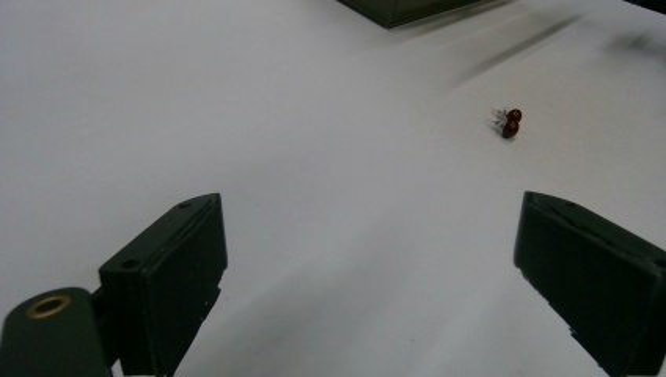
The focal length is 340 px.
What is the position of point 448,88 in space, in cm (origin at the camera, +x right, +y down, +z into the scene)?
(8.6, -7.4, 25.3)

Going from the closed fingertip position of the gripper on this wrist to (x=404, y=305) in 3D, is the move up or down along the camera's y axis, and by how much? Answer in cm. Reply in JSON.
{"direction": "down", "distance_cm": 4.0}

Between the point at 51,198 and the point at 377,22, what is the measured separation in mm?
277

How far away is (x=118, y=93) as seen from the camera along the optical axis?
0.652 ft

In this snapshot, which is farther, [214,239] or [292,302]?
[292,302]

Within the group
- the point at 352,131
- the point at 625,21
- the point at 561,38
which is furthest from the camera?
the point at 625,21

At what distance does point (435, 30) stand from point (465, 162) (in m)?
0.180

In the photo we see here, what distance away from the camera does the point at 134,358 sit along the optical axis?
6.5 cm

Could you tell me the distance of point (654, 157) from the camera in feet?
0.754

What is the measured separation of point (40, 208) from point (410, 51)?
26.6 cm

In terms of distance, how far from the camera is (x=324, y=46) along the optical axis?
0.269 meters

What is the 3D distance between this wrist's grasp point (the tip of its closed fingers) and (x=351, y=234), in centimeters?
4.5

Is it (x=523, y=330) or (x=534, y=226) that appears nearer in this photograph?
(x=534, y=226)

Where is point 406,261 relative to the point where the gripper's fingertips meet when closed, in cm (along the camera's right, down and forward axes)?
(2.3, 2.5, 3.8)

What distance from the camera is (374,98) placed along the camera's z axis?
231 mm

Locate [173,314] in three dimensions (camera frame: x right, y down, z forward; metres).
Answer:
(-0.033, 0.026, 0.070)

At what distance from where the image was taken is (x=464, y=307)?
0.140 meters

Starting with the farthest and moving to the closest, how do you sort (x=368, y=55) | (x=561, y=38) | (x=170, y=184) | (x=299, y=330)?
(x=561, y=38), (x=368, y=55), (x=170, y=184), (x=299, y=330)

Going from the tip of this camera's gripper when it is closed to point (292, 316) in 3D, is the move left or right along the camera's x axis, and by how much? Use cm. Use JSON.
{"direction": "left", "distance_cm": 2.5}

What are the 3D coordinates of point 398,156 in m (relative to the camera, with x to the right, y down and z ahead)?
(0.037, -0.019, 0.196)

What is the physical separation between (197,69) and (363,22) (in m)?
0.161

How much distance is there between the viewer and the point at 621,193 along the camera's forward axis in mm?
200

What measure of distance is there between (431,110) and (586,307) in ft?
0.602

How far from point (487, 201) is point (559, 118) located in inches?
4.73

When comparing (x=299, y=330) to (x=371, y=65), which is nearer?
(x=299, y=330)

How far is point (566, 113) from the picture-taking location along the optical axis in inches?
9.93

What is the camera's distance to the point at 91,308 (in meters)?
0.060
